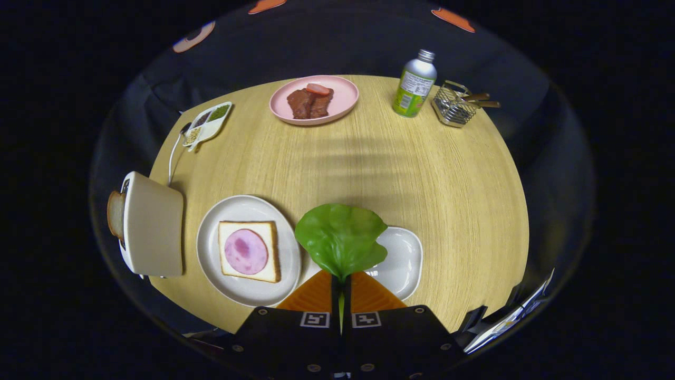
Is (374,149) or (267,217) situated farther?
(374,149)

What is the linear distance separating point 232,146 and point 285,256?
29.4cm

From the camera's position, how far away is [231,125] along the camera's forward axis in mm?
345

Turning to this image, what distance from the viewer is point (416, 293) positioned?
0.725ft

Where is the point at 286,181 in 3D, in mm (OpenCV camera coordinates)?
(-97, -30, 289)

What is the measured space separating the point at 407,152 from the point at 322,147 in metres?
0.16

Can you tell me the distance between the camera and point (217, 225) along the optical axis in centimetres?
24.7

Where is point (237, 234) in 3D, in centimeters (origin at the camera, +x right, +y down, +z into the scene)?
(-16.6, 6.7, 23.1)

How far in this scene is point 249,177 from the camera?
293mm

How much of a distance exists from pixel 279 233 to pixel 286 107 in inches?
12.80

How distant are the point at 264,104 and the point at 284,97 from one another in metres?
0.06

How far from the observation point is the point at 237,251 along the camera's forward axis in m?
0.22

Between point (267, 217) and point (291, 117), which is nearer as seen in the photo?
point (267, 217)

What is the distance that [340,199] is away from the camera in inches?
10.93

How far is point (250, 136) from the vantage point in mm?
327

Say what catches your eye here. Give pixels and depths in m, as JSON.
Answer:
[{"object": "leafy greens", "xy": [340, 238], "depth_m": 0.131}, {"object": "white oval tray", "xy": [405, 262], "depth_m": 0.237}, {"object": "bread slice", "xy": [269, 248], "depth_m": 0.229}]

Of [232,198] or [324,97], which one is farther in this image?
[324,97]

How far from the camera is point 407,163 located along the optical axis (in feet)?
0.97
